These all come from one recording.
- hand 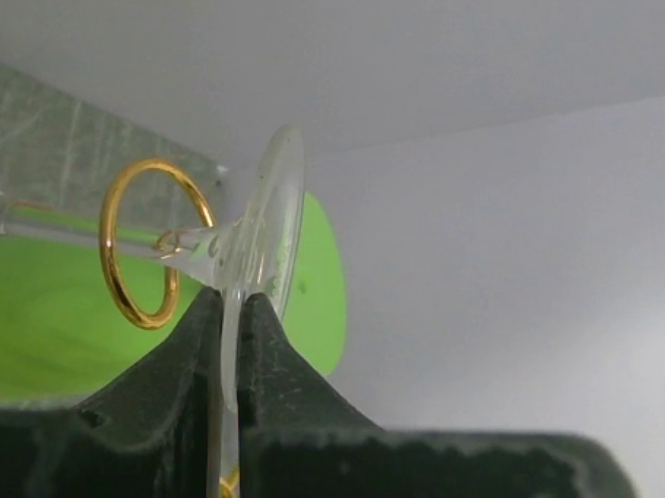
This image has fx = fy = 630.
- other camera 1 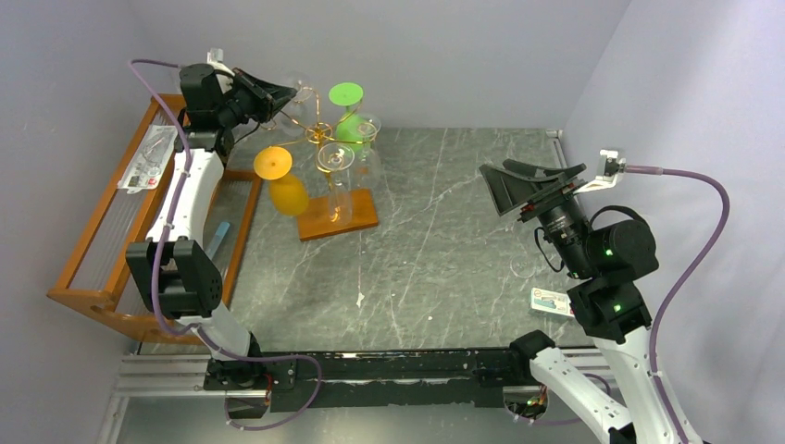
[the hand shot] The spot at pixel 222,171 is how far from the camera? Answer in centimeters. ~98.0 cm
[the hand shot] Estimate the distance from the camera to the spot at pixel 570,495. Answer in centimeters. ~3.3 cm
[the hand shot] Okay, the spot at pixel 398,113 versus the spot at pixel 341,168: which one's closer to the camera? the spot at pixel 398,113
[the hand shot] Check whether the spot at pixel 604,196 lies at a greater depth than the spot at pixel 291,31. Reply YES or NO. YES
